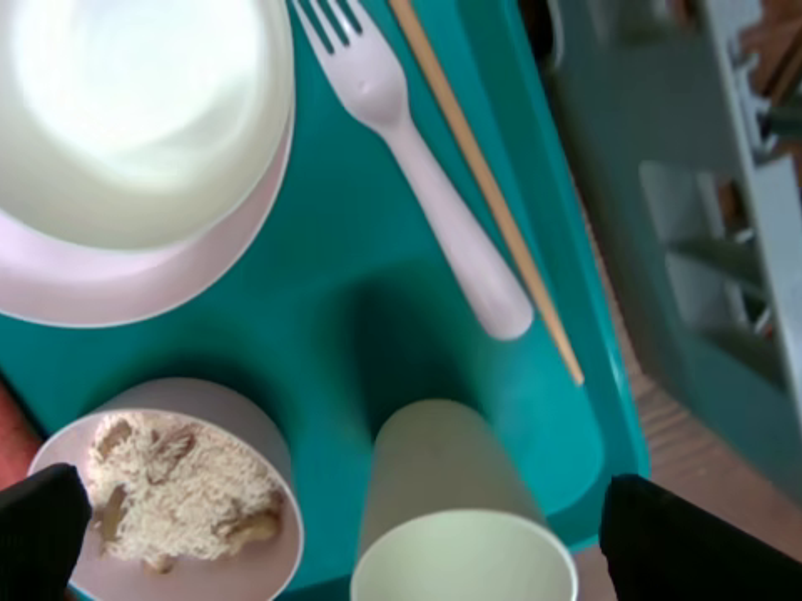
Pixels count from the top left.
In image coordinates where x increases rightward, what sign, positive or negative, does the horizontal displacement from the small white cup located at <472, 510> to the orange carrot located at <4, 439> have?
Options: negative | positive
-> negative
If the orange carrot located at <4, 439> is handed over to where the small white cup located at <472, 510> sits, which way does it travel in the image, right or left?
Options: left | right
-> right
